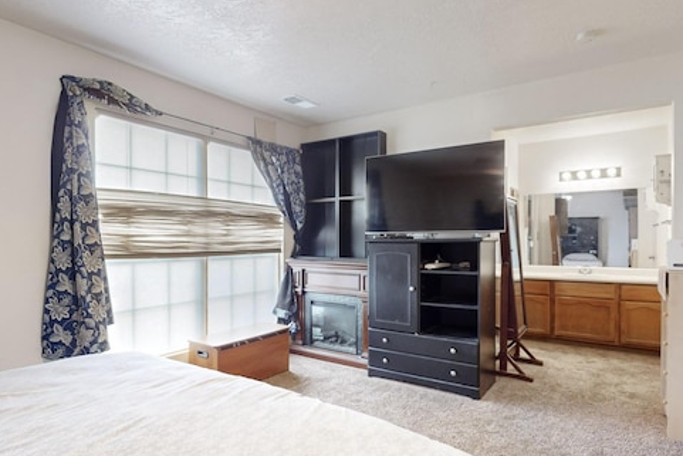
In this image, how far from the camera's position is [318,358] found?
4010mm

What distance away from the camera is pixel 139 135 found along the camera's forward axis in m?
3.26

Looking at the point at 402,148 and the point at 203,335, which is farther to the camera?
the point at 402,148

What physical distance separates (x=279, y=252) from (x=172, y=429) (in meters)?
3.26

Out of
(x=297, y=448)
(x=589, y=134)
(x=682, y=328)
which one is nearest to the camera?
(x=297, y=448)

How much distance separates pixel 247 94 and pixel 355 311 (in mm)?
2287

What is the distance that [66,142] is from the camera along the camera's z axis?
267 centimetres

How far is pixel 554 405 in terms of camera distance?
280 centimetres

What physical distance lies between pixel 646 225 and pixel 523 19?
3.46m

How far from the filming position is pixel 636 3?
2312mm

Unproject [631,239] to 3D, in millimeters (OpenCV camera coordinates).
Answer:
(3376, 138, 4677)

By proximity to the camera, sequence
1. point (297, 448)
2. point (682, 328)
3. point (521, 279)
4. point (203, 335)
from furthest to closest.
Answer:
point (521, 279), point (203, 335), point (682, 328), point (297, 448)

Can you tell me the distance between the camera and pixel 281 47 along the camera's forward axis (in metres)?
2.84

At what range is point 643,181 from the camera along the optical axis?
4648mm

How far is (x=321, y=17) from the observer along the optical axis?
2463 mm

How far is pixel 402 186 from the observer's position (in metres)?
3.62

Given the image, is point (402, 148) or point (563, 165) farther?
point (563, 165)

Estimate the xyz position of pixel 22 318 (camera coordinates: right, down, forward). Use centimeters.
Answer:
(-200, 57, 249)

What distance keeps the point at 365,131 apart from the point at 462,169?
1.45m

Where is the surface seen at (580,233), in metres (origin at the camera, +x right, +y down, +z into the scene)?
(2.95, 0.08, 4.97)

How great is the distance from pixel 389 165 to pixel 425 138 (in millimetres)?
635

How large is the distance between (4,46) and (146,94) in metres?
0.90

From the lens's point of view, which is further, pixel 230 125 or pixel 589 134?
pixel 589 134
